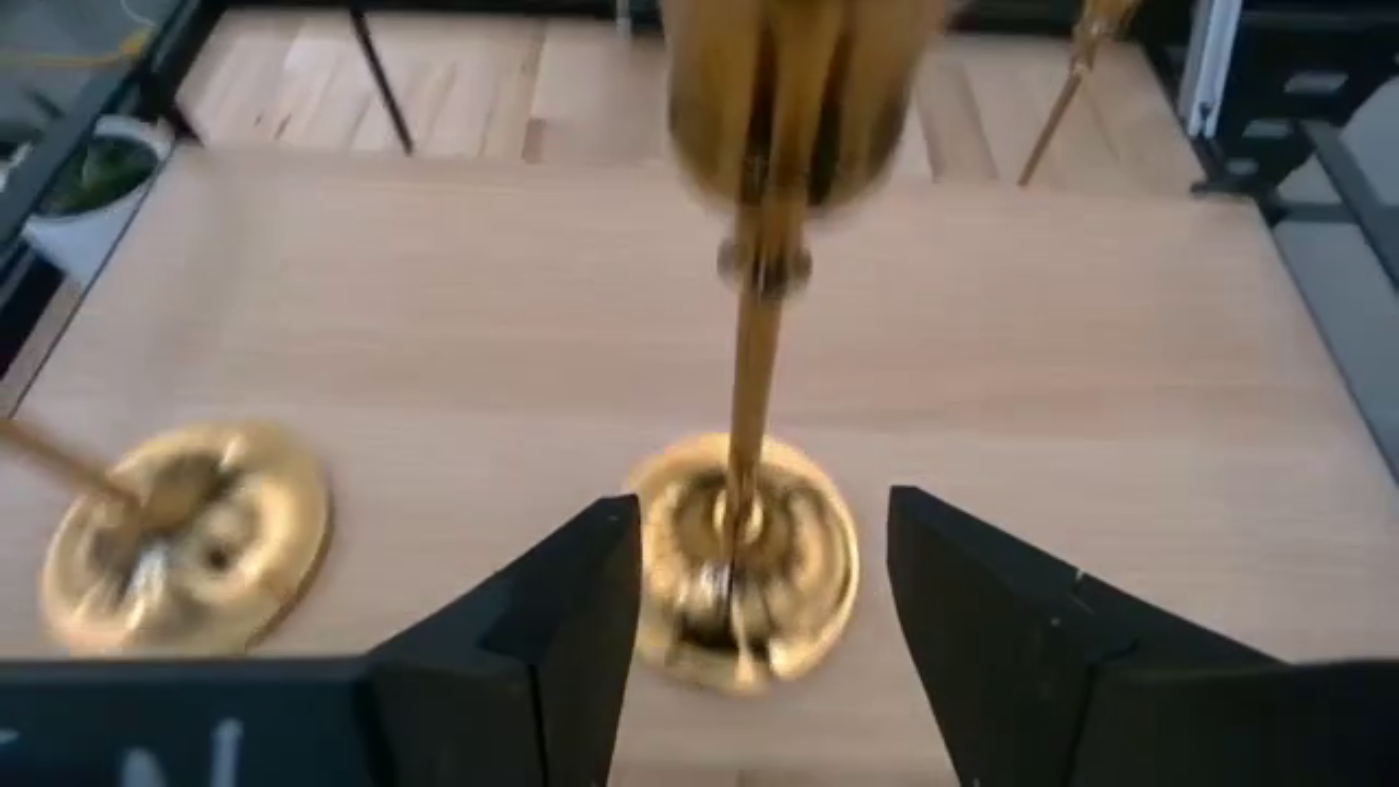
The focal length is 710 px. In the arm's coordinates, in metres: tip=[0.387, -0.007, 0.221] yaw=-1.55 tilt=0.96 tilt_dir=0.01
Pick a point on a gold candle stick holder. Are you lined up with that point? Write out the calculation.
Gold candle stick holder: pixel (737, 547)
Where the gripper would land if lowered vertically: (742, 650)
Offset right in the picture: about -0.002 m
Offset up in the picture: about 0.020 m
Picture right, in the arm's axes = (cos(yaw), sin(yaw)) = (cos(-1.55), sin(-1.55)) = (0.021, -1.000)
Picture up, in the arm's axes = (-sin(yaw), cos(yaw)) = (1.000, 0.021)
Move = offset right * picture right + offset up * picture up = -0.002 * (0.021, -1.000) + 0.020 * (1.000, 0.021) = (0.020, 0.002) m
Target = tip + move = (0.387, -0.007) + (0.020, 0.002) = (0.407, -0.005) m
Distance to move = sqrt(0.020^2 + 0.002^2) = 0.02010 m
Lined up (within 0.02 m)? 0.02010 >= 0.02, so no
